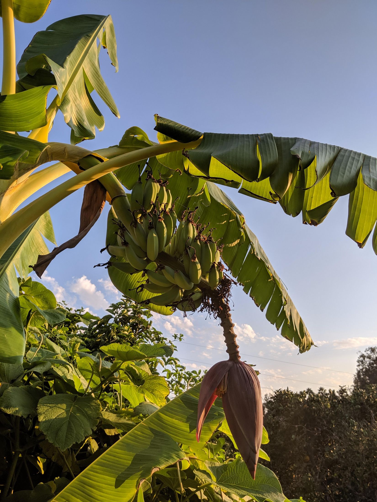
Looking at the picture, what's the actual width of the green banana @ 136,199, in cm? The estimated width of the green banana @ 136,199 is 3.2 centimetres.
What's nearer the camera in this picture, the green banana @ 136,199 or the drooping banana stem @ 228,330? Of the green banana @ 136,199 and the drooping banana stem @ 228,330, the lower depth value goes to the drooping banana stem.
